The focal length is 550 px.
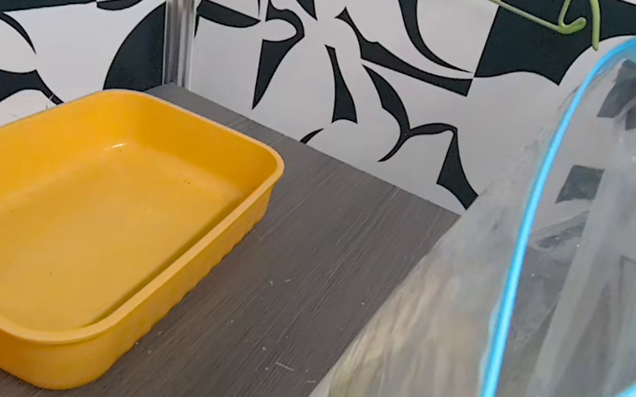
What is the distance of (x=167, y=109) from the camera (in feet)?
2.127

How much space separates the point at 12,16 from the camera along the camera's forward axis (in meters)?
0.644

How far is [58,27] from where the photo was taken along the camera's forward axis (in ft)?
2.309

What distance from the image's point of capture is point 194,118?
63.7 centimetres

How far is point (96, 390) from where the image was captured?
40.6cm

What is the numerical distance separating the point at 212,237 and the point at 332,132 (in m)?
0.430

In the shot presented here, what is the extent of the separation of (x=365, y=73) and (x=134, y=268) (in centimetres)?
45.2

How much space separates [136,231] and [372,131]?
0.413 m

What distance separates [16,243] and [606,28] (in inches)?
26.92

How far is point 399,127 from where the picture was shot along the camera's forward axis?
0.826m

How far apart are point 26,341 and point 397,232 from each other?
1.472 feet

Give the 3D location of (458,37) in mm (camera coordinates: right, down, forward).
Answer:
(188, -198, 743)

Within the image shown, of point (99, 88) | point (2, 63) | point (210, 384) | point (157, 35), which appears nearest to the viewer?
point (210, 384)

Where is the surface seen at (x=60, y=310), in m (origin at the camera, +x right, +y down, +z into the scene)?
(-0.215, 0.089, 0.456)

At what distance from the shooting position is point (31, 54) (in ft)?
2.233

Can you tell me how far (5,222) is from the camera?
0.525 m

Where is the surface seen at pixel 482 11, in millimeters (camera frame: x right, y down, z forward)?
(213, -223, 719)

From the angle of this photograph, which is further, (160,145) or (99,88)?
(99,88)

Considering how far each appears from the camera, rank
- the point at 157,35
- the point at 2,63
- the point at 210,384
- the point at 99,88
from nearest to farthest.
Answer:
the point at 210,384, the point at 2,63, the point at 99,88, the point at 157,35

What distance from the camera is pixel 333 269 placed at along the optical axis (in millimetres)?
598

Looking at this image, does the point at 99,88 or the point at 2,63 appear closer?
the point at 2,63

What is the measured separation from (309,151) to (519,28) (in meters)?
0.320
